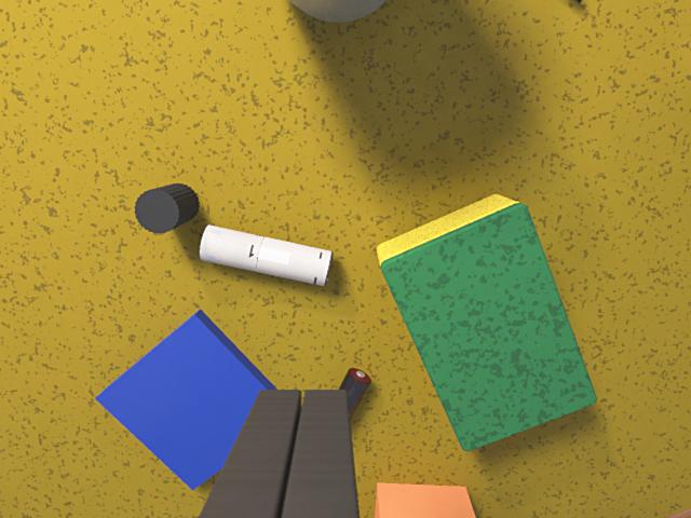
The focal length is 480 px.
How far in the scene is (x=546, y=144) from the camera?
23.8cm

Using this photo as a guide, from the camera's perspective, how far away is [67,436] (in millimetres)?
281

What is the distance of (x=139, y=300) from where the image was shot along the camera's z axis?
0.260 m

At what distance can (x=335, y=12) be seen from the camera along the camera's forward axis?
0.596 feet

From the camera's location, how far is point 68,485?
0.951 feet

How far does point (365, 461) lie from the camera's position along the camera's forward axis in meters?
0.284

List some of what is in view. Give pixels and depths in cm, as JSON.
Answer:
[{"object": "cap", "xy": [166, 207], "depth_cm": 21.6}, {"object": "sponge", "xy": [487, 321], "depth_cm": 21.9}, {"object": "battery", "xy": [266, 255], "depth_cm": 23.5}, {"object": "tile", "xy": [188, 398], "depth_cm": 26.4}]

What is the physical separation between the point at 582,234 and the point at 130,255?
239 mm

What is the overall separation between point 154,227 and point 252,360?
0.309ft

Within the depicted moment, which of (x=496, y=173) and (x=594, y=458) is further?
(x=594, y=458)

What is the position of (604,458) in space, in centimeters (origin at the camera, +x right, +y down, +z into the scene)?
(15.3, 11.8, 28.2)

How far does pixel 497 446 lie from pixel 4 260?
29.5 cm

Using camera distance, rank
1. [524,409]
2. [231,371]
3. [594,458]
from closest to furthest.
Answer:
[524,409], [231,371], [594,458]

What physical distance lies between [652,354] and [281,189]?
224mm

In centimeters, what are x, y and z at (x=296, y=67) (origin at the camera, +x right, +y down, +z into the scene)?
(-2.4, -9.3, 23.0)

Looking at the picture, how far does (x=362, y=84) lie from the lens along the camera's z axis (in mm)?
231

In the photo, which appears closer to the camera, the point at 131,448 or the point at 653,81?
the point at 653,81

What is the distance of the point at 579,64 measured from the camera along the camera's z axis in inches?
8.99
